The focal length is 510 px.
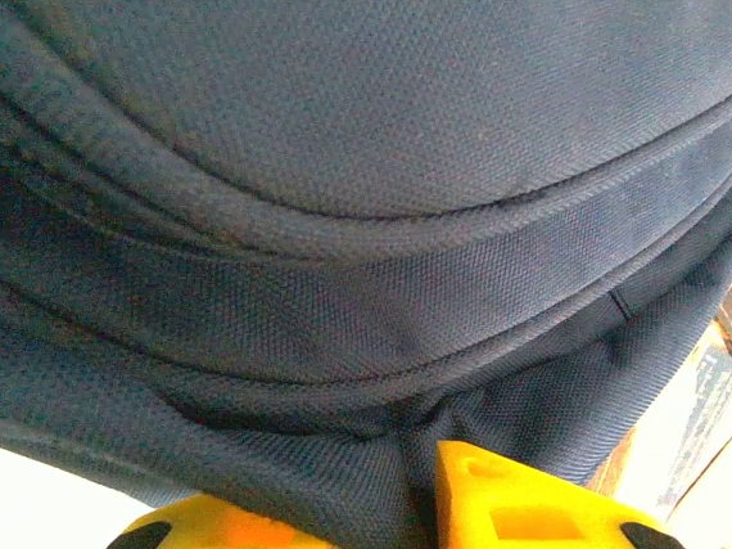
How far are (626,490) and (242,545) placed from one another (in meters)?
0.356

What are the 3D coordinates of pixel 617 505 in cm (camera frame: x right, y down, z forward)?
(3.4, 3.2, 6.7)

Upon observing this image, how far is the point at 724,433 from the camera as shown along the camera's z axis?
19.08 inches

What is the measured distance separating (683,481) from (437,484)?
0.497 meters

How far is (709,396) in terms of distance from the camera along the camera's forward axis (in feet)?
1.363

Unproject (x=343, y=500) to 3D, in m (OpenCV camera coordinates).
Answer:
(-0.003, 0.031, 0.068)

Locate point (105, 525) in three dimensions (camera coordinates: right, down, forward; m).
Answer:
(-0.089, 0.085, 0.171)

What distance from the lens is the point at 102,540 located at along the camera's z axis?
0.564 ft

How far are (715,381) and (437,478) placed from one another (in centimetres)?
44.1

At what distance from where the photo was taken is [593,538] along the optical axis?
5.9 centimetres

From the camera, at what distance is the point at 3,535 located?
154 mm

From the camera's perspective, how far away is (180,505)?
0.069 meters

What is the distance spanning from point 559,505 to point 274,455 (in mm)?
40

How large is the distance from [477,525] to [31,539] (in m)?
0.162

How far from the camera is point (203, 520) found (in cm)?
6.5

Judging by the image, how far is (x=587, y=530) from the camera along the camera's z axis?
2.41 inches

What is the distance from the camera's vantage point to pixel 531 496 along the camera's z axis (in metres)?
0.070

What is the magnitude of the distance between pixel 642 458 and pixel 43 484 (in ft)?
1.148
